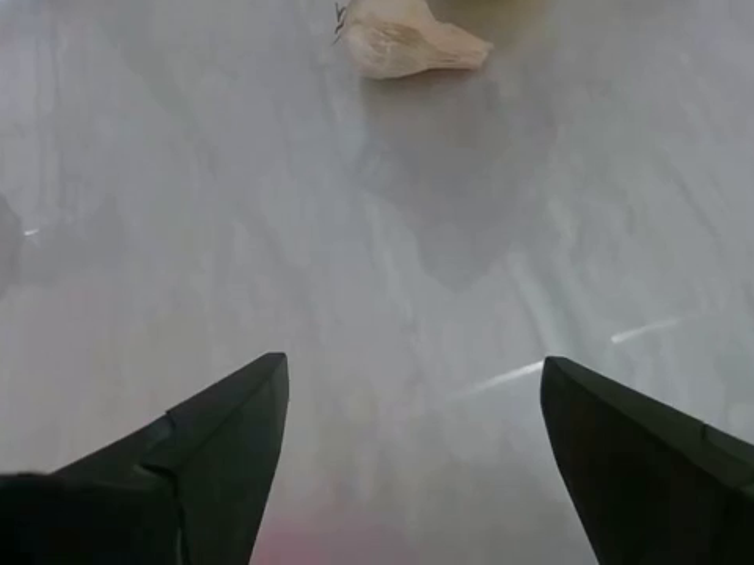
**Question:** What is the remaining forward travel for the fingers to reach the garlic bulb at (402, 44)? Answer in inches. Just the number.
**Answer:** 5.3

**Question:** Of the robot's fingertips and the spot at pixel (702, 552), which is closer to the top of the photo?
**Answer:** the robot's fingertips

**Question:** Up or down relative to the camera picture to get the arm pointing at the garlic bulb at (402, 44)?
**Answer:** up

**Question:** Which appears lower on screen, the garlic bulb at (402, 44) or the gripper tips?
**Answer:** the gripper tips

